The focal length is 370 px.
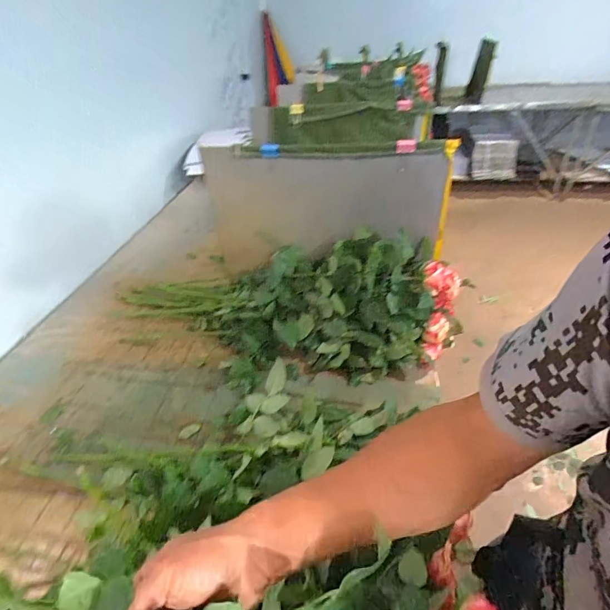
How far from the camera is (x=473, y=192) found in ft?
7.586

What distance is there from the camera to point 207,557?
28.9 centimetres

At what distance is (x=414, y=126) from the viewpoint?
38.54 inches

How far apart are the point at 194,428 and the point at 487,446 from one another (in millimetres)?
525

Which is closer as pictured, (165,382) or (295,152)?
(295,152)

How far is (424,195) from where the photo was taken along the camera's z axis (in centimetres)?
89.7

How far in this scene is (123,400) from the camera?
2.515ft

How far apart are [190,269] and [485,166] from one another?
1977 millimetres

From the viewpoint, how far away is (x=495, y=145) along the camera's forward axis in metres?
2.223

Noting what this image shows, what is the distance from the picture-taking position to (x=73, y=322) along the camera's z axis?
952 millimetres

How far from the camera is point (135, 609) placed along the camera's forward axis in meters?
0.278

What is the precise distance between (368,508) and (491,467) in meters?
0.114

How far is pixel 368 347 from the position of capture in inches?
29.85

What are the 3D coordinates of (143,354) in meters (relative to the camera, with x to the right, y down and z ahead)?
(-0.381, 0.117, 0.879)

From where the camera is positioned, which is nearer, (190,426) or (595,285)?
(595,285)

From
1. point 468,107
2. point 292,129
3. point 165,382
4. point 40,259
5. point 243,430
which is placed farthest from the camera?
point 468,107

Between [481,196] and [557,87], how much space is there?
0.729 metres

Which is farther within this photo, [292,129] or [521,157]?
[521,157]

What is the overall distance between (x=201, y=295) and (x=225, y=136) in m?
1.190

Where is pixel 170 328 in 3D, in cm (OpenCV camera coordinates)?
(-32.5, 5.6, 90.2)

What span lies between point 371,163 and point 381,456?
607 millimetres

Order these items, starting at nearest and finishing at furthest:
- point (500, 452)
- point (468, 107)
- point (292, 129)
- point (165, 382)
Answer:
point (500, 452), point (165, 382), point (292, 129), point (468, 107)

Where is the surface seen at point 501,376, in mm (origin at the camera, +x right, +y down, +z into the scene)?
(165, 60, 313)
